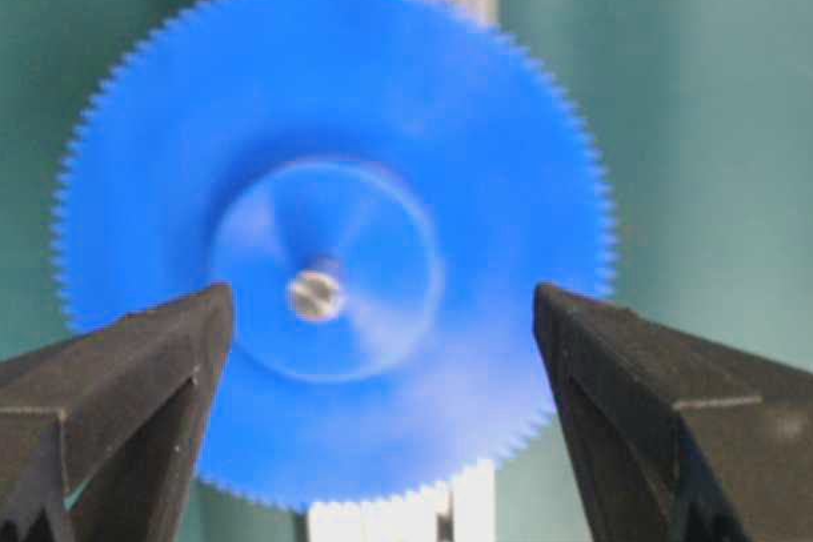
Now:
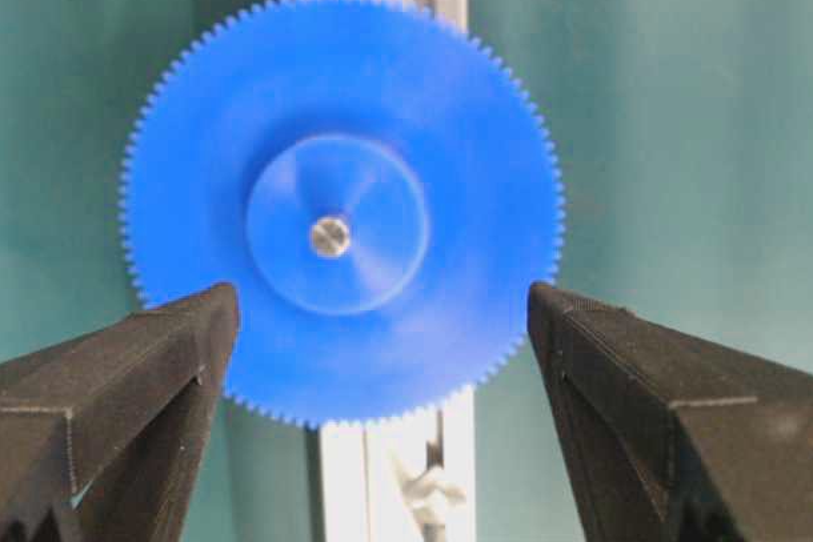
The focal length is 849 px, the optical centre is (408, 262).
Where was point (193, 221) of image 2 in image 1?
[144, 266]
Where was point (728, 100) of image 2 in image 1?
[806, 103]
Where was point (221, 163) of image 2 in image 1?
[178, 194]
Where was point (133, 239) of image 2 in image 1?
[70, 287]
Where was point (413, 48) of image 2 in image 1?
[421, 48]
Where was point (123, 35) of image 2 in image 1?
[60, 24]
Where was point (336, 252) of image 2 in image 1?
[322, 313]
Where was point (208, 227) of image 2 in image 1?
[163, 273]
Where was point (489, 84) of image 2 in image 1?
[518, 94]
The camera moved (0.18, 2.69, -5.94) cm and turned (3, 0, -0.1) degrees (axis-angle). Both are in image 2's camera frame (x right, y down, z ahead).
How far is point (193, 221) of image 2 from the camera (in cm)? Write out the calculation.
Same point in image 1: (144, 266)
Lens distortion: small
Without the rotation = (144, 266) rotated by (-3, 0, 0.1) degrees = (144, 310)
Shift in y = 310 - 221 = 89 px
Pixels from centre = 310 - 262 = 48 px
Depth = (focal length · move down - pixels from centre · move ahead) / shift = (849 · 2.69 - 48 · (-5.94)) / 89 = (2283.81 - (-285.12)) / 89 = 2568.93 / 89 = 28.9 cm
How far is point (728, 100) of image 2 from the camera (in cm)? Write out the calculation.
Same point in image 1: (806, 103)
Lens distortion: small
Without the rotation = (806, 103) rotated by (-3, 0, 0.1) degrees = (803, 149)
Shift in x = 803 - 728 = 75 px
Pixels from centre = 803 - 408 = 395 px
Depth = (focal length · move right - pixels from centre · move ahead) / shift = (849 · 0.18 - 395 · (-5.94)) / 75 = (152.82 - (-2346.3)) / 75 = 2499.12 / 75 = 33.3 cm
